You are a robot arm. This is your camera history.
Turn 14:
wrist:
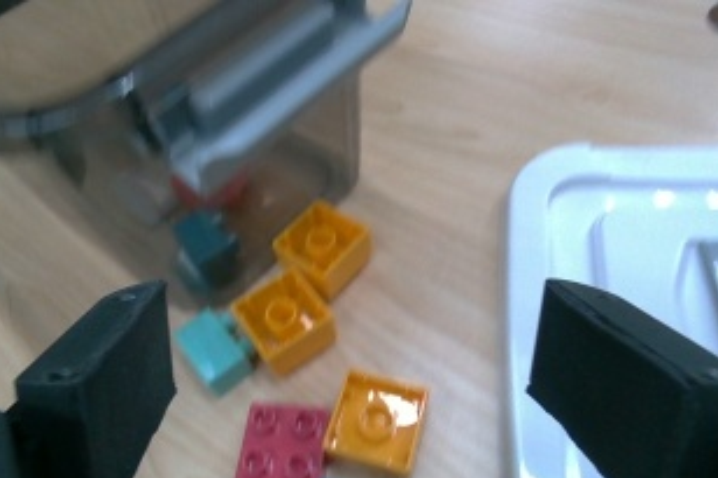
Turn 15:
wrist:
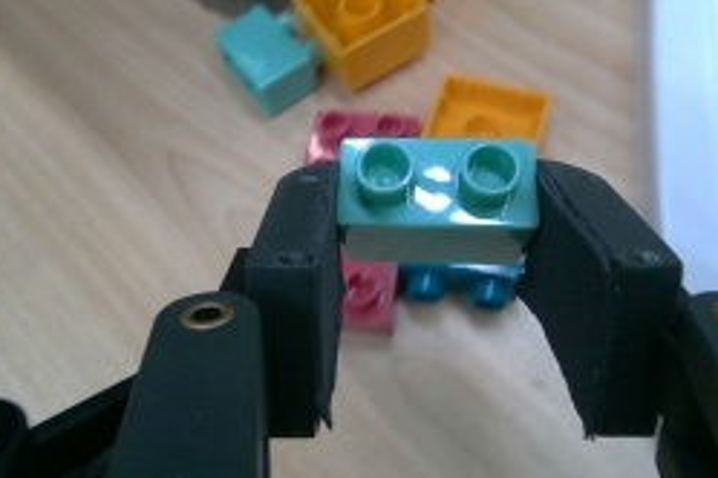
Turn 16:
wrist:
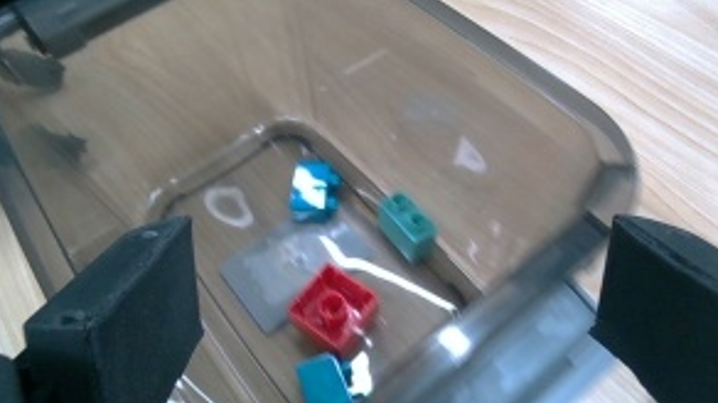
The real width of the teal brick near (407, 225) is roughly 2.3 centimetres.
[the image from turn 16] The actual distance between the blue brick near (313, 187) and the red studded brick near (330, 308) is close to 7.1 centimetres.
